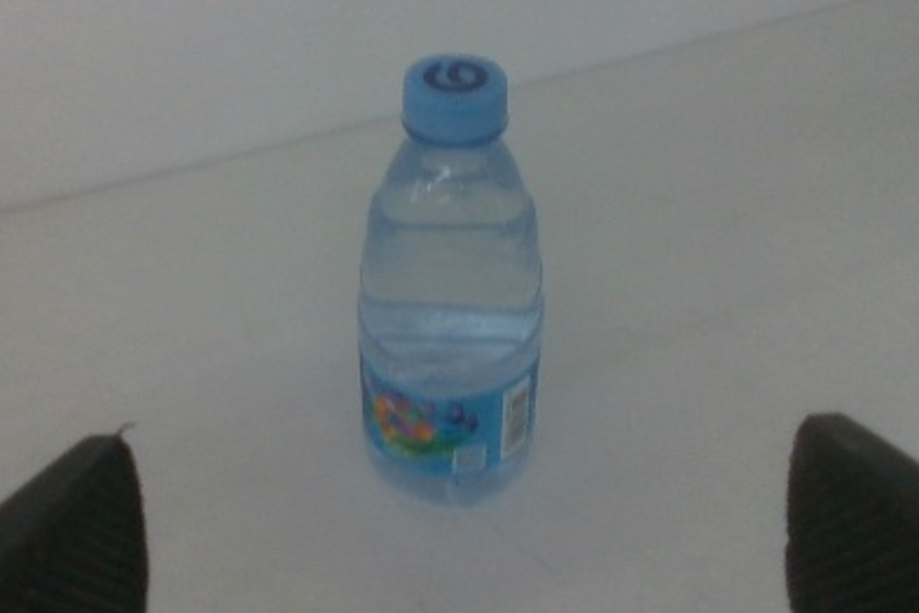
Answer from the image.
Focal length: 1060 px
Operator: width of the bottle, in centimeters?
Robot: approximately 5.8cm
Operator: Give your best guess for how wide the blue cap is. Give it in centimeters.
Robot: approximately 2.9cm
